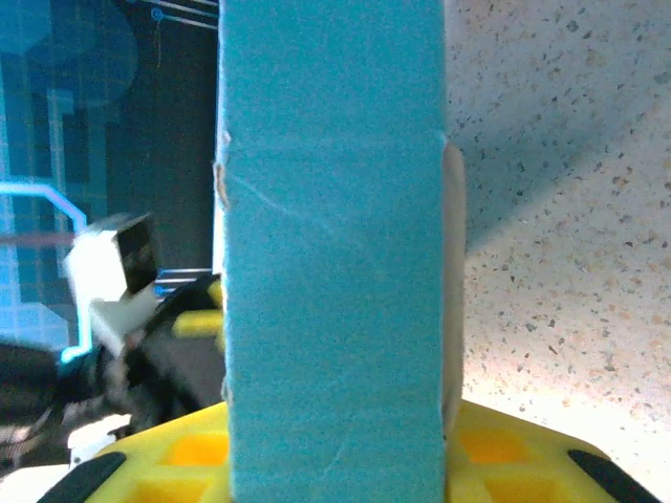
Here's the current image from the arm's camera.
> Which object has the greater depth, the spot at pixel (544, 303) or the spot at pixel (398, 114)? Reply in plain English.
The spot at pixel (544, 303), I'd say.
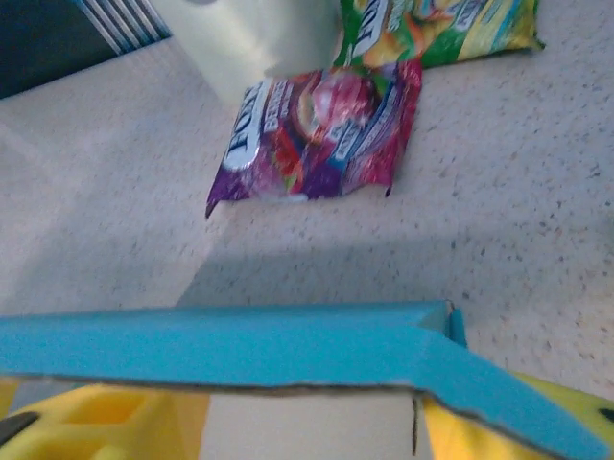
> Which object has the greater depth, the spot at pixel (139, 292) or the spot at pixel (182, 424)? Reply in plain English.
The spot at pixel (139, 292), I'd say.
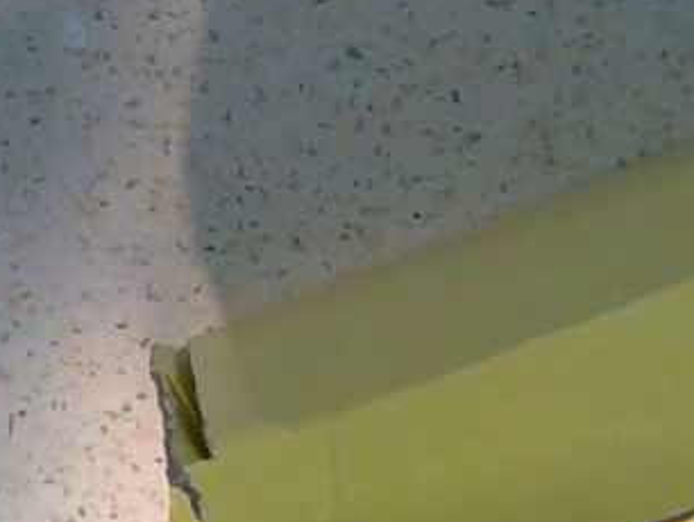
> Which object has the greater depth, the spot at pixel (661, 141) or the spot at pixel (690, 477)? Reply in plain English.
The spot at pixel (661, 141), I'd say.
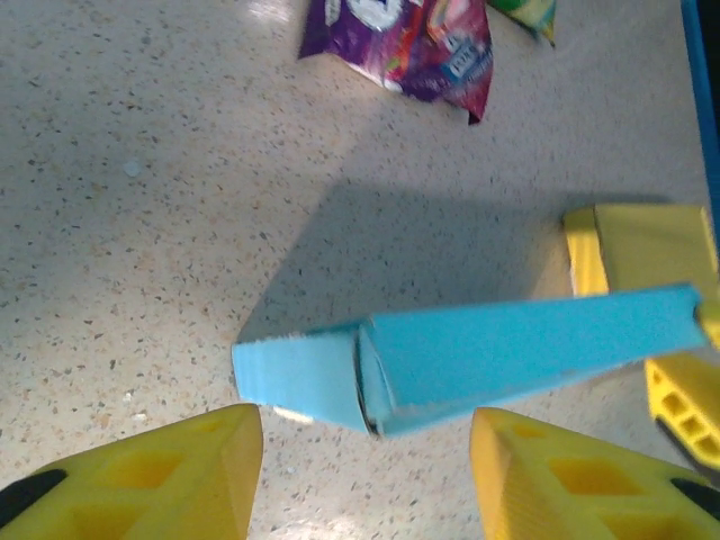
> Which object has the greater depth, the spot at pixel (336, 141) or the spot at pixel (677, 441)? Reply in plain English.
The spot at pixel (336, 141), I'd say.
